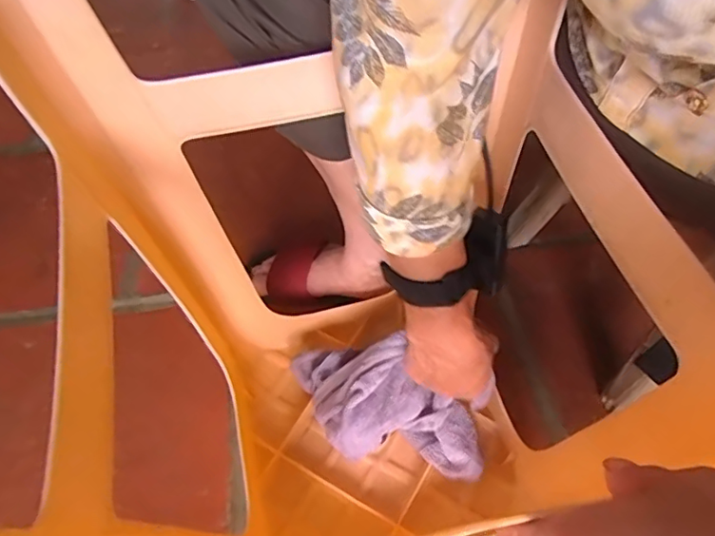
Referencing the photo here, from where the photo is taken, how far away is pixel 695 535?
0.17m

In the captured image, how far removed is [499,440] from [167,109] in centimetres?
45.3

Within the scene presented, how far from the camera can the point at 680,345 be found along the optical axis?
0.31 metres

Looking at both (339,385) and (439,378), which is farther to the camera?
(339,385)

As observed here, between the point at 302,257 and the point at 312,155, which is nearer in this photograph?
the point at 312,155

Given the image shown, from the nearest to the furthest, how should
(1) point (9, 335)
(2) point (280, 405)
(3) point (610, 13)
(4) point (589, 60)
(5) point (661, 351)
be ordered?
(3) point (610, 13), (4) point (589, 60), (5) point (661, 351), (2) point (280, 405), (1) point (9, 335)

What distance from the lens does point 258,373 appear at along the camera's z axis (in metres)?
0.66

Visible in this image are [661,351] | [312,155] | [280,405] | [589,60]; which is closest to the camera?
[589,60]

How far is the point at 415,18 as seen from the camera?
26.9cm

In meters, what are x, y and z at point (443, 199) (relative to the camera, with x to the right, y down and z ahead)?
(0.056, -0.045, 0.363)

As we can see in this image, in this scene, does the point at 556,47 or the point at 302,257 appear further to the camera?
the point at 302,257

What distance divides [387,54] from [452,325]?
220 millimetres

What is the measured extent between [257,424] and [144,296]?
0.25 meters

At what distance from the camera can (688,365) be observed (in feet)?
1.01

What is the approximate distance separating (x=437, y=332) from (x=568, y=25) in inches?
9.25

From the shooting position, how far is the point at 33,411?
0.65m

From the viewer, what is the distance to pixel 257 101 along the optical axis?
0.41 m

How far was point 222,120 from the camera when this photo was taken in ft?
1.37

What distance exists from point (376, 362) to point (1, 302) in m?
0.58

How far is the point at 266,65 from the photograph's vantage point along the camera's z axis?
0.39 metres

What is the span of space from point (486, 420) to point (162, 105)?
0.45m

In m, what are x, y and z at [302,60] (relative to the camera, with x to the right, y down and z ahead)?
(-0.039, -0.147, 0.398)

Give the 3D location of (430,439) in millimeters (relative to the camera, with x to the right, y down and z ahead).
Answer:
(75, 177, 576)
